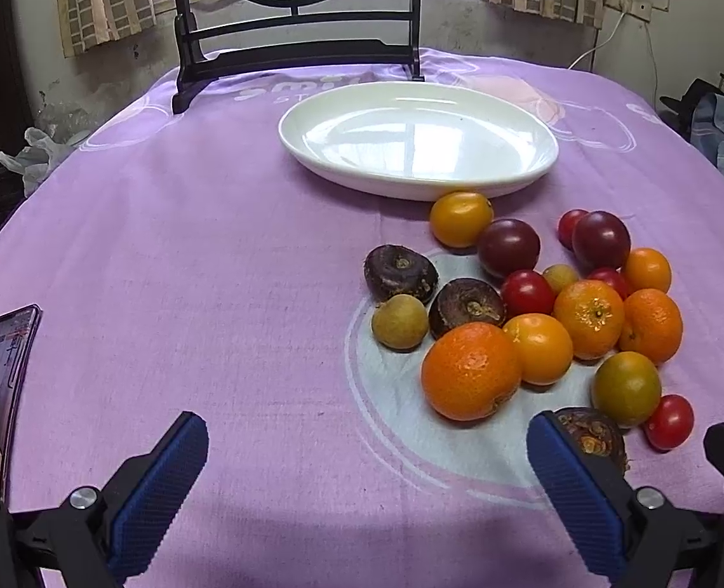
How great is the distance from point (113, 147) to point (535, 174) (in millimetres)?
467

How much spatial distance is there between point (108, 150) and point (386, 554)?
0.501 metres

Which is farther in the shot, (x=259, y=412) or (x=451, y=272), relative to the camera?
(x=451, y=272)

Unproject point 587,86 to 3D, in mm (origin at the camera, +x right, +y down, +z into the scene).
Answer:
(388, -364, 524)

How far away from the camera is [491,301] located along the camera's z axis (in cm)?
20.1

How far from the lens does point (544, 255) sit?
0.833 ft

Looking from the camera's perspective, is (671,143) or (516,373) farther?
(671,143)

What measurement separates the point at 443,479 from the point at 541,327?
0.085 m

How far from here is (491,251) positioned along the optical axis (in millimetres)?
219

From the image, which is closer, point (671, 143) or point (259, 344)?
point (259, 344)

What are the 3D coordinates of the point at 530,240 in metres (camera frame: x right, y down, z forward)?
(0.100, -0.033, 0.216)

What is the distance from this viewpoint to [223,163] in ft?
1.127

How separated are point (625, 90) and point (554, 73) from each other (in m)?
0.158

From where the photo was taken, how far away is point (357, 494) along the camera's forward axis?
15.1cm

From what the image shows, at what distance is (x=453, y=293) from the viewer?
0.666 feet

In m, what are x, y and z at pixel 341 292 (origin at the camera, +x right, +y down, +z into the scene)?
(-0.012, -0.001, 0.231)

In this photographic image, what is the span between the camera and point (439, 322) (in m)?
0.198

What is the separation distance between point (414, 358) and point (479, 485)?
7.4cm

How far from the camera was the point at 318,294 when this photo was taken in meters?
0.231

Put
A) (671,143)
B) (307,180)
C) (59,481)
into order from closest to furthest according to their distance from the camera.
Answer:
(59,481) < (307,180) < (671,143)

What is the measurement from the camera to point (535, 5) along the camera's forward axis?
715 mm

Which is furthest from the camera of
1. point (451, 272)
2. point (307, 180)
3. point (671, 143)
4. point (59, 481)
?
point (671, 143)

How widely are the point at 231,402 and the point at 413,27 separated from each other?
0.530m
